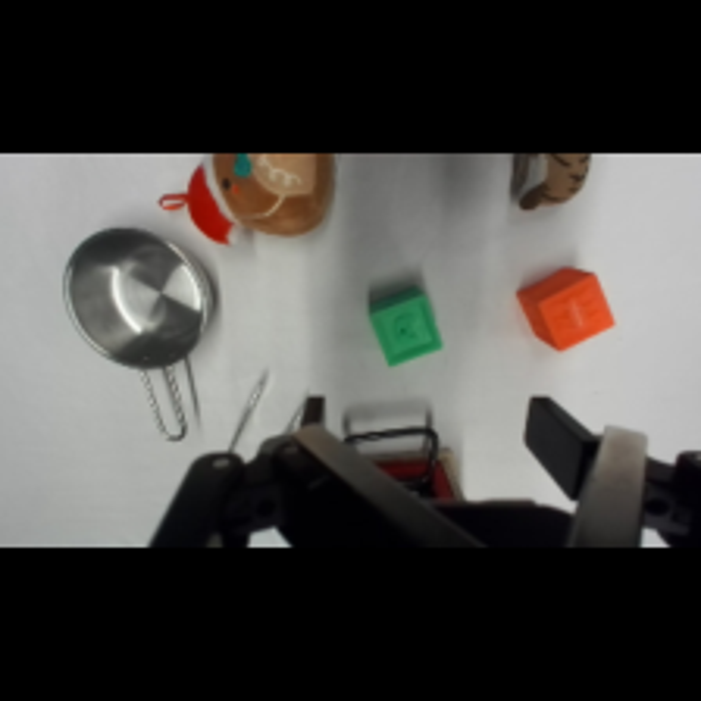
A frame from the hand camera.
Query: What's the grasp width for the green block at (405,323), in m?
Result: 0.053m wide.
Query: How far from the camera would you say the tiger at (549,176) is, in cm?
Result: Around 30.7cm.
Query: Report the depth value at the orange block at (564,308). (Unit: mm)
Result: 338mm from the camera.
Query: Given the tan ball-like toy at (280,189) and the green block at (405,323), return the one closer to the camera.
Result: The tan ball-like toy, I think.
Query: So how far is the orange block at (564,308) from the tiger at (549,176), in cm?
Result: Straight line: 11.2cm.
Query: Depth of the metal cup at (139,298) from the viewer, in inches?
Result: Looks like 15.6in.
